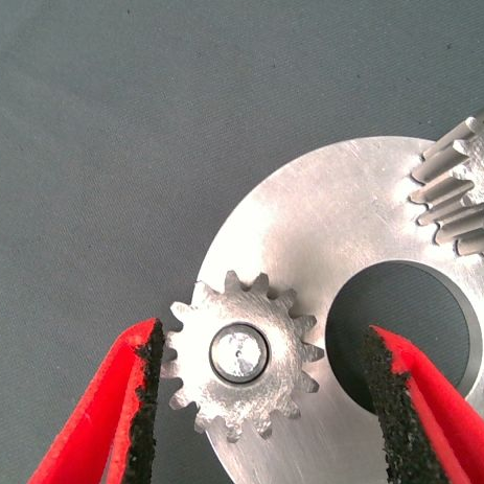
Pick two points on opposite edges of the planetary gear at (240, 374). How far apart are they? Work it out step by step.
Real size ≈ 4.1 cm
Opposite edges: (232, 441), (252, 284)
Size in the image = √((252 − 232)² + (441 − 284)²) = 158 px
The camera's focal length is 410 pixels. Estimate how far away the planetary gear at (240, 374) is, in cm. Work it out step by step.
Depth = focal length × real size / size in the image = 410 × 4.1 / 158 = 10.6 cm
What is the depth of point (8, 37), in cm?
15.1
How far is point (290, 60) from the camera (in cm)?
15.2
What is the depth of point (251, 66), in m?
0.151
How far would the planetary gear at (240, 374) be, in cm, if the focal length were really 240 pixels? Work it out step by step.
Depth = focal length × real size / size in the image = 240 × 4.1 / 158 = 6.2 cm
